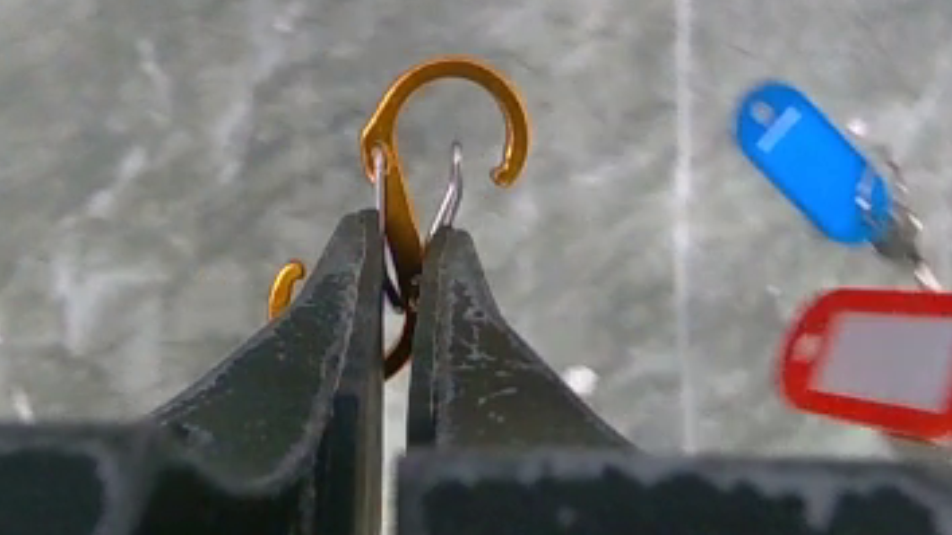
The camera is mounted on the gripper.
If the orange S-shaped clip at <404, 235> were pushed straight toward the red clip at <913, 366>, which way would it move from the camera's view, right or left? right
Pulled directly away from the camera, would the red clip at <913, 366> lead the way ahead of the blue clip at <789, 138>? no
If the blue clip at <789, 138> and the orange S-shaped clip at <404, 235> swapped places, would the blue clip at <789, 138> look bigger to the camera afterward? yes
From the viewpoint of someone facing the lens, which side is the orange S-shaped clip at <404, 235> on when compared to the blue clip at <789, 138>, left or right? right
